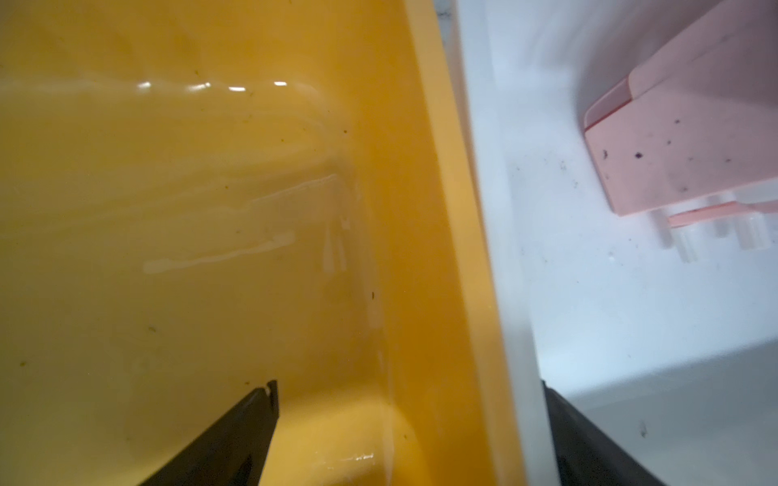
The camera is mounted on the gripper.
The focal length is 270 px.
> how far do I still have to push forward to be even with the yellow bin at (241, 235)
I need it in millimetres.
41 millimetres.
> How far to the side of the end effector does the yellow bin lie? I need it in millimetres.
Left by 65 millimetres.
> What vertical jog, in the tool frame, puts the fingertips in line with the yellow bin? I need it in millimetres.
Up by 41 millimetres.
